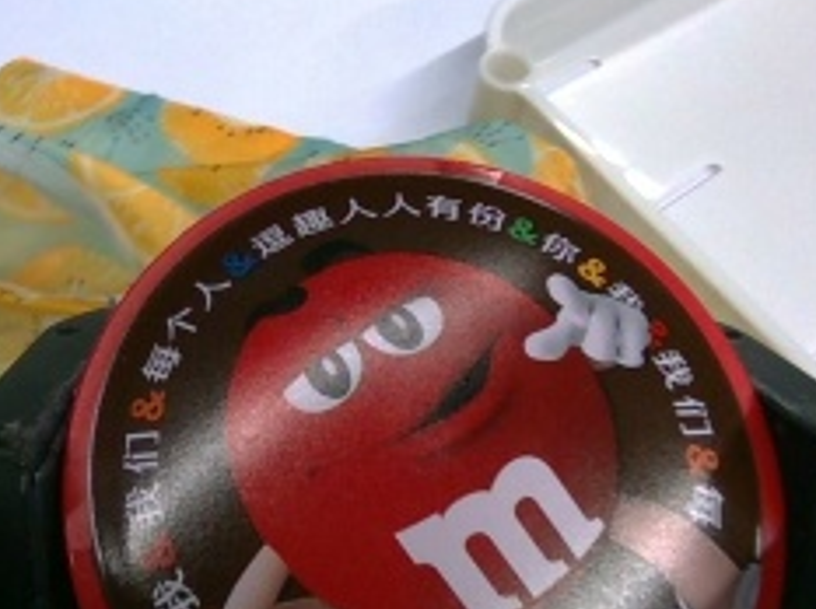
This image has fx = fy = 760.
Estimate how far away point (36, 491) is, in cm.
6.9
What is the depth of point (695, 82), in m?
0.26
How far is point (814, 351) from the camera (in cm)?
21.9
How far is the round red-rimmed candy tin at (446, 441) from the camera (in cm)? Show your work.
Real size ≈ 6.7 cm
Edges: (71, 444), (768, 439)
Size in pixels = sqrt((768 - 71)^2 + (444 - 439)^2) = 697 px
Depth = focal length * real size / size in pixels = 760 * 6.7 / 697 = 7.3 cm
